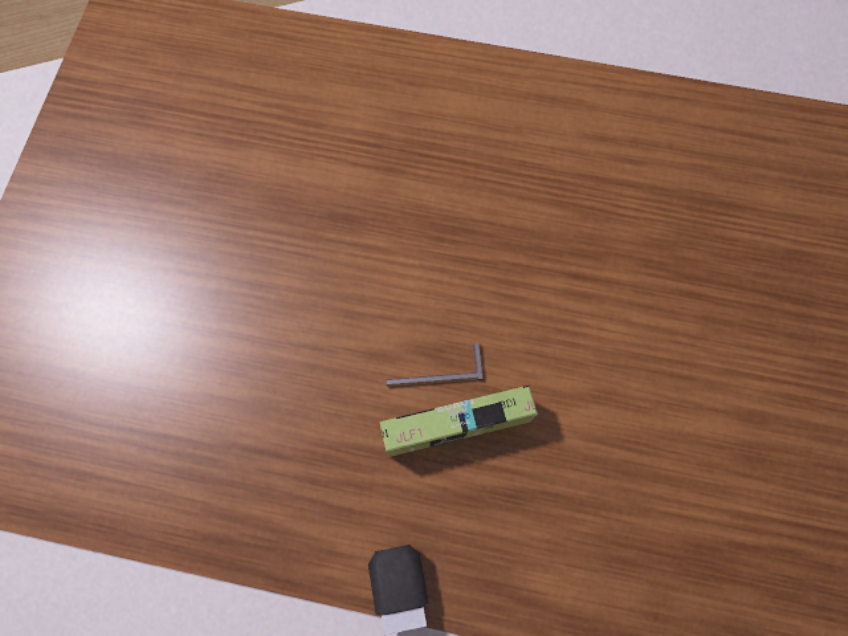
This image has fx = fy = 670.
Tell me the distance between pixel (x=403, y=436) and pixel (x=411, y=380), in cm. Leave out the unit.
5
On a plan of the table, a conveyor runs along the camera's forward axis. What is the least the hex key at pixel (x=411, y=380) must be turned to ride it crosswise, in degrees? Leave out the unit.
5
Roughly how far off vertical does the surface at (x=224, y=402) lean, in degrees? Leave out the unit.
90
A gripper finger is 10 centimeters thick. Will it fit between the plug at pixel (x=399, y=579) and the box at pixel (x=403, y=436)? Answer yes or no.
no
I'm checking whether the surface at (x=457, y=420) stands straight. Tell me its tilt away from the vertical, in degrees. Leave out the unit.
90
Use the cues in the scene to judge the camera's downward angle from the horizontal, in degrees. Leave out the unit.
72
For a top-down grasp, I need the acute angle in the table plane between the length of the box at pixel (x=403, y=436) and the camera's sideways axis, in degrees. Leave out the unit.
14
